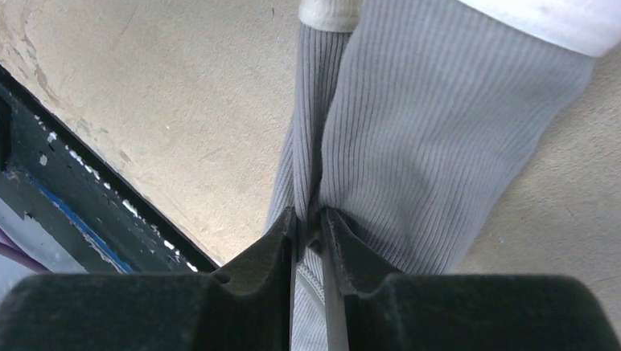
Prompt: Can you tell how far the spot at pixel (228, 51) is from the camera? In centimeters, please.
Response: about 14.6cm

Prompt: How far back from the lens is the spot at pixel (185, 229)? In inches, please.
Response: about 8.5in

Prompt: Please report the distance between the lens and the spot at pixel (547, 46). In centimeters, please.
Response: about 8.8cm

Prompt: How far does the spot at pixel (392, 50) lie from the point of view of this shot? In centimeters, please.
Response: about 10.5cm

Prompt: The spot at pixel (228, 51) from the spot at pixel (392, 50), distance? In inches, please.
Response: about 2.9in

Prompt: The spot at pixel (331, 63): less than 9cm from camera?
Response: nope

